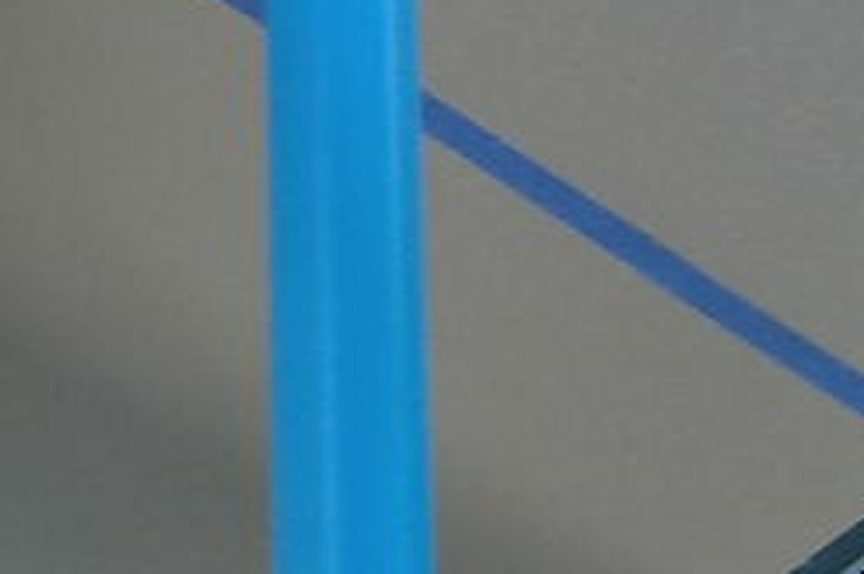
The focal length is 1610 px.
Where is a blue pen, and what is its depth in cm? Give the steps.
Pixel: (351, 449)
Endpoints: (275, 351), (426, 349)
Span in pixels = √((426 − 275)² + (351 − 349)²) = 151 px
True span ≈ 1.3 cm
Distance from the camera = focal length × true span ÷ span in pixels = 1610 × 1.3 ÷ 151 = 13.9 cm
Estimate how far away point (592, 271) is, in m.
0.40
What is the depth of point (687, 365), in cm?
40.3
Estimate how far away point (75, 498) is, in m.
0.48
